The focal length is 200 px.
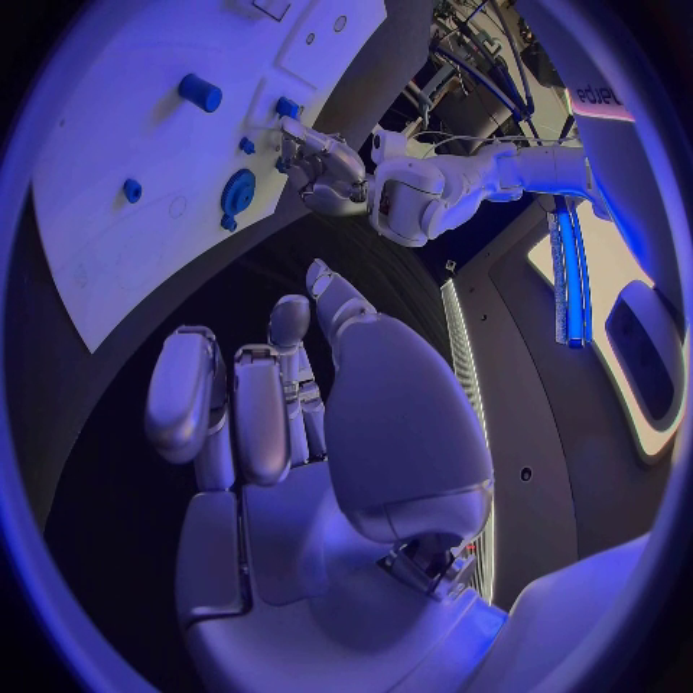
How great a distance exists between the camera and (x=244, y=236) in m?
0.348

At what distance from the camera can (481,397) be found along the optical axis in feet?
4.744

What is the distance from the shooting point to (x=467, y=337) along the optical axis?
189.9cm

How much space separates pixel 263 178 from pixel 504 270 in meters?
2.699

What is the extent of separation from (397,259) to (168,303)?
212.1 centimetres

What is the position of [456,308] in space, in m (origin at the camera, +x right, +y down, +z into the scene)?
(1.500, -0.402, 2.239)

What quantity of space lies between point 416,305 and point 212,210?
6.420 feet

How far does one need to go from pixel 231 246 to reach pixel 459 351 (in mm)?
2190

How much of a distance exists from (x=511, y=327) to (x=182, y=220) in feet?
7.474

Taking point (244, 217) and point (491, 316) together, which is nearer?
point (244, 217)

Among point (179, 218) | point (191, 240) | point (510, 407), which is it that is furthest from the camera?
point (510, 407)

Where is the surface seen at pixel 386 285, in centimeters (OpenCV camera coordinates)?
(39.6, -43.4, 164.2)

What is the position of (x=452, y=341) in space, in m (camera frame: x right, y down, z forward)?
(1.295, -0.052, 2.042)

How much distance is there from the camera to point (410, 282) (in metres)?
2.005

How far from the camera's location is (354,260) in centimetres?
145.5

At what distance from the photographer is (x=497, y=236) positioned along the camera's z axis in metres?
2.149

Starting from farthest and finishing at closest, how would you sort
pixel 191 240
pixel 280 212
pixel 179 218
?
pixel 280 212 → pixel 191 240 → pixel 179 218

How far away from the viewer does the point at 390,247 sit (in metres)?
2.001

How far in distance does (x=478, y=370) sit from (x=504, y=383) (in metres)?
0.301

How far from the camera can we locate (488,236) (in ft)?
7.245

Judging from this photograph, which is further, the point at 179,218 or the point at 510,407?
the point at 510,407

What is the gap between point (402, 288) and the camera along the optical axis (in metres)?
1.821

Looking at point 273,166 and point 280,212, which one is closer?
point 273,166
